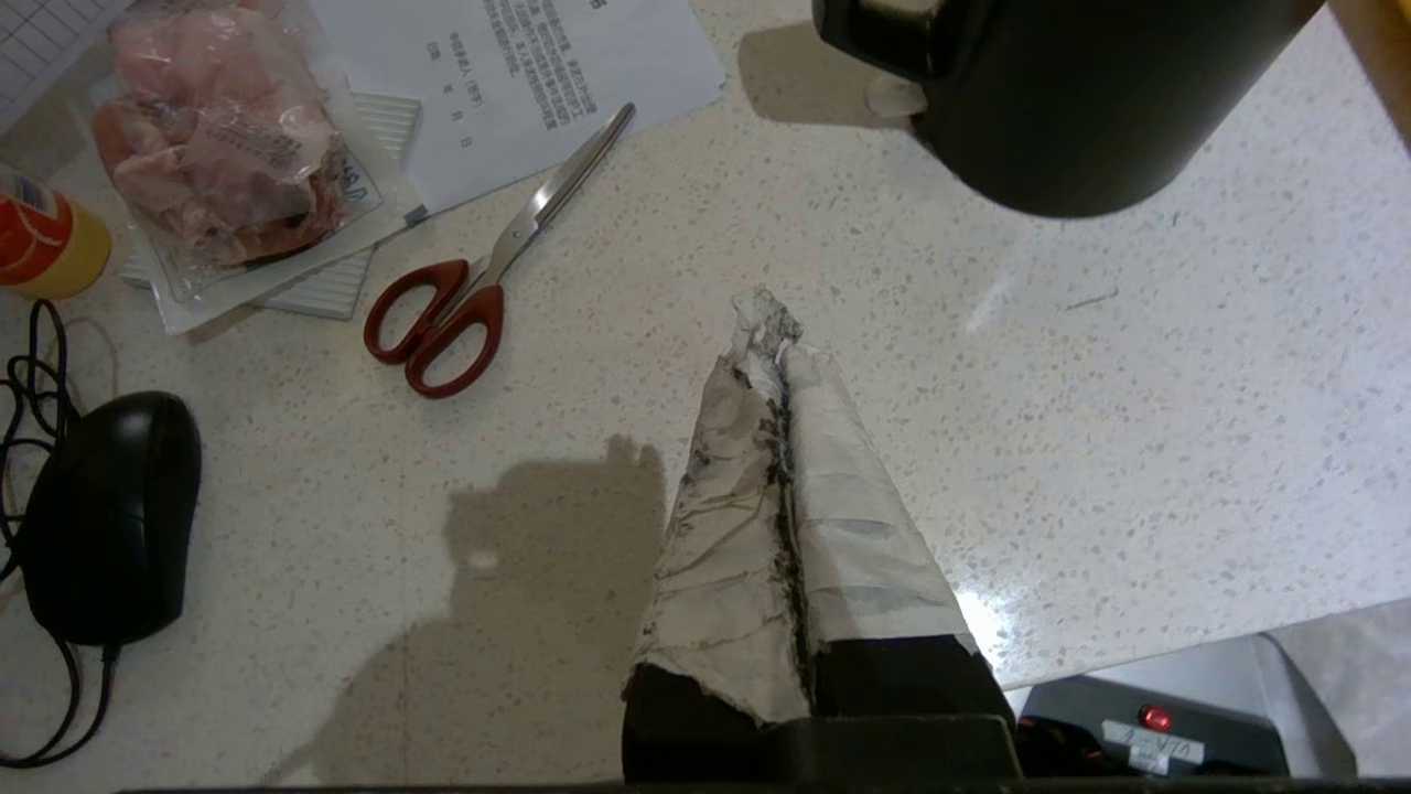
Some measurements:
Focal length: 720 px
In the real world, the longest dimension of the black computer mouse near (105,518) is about 0.115 m.
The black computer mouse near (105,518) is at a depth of 0.320 m.
